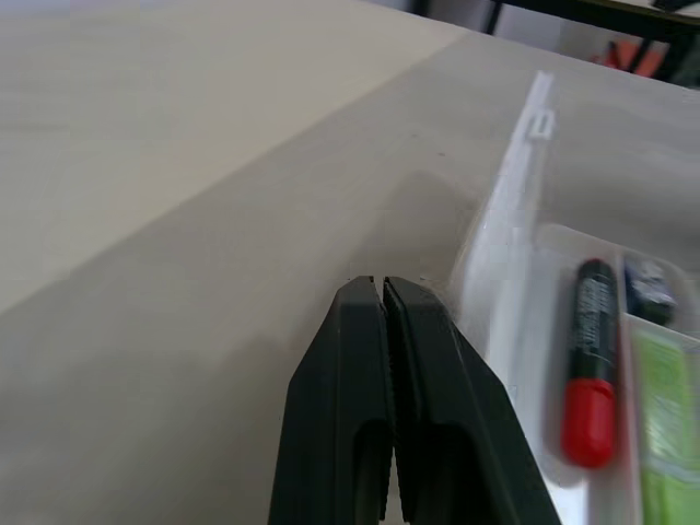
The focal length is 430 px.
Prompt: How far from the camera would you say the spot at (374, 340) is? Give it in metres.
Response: 0.069

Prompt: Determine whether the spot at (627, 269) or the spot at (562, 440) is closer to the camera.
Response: spot at (562, 440)

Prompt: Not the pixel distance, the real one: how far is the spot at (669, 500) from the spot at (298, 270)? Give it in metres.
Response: 0.150

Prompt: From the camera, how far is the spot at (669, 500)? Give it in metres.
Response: 0.126

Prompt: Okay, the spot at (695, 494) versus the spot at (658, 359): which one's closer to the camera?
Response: spot at (695, 494)

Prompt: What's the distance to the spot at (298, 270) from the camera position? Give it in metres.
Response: 0.190

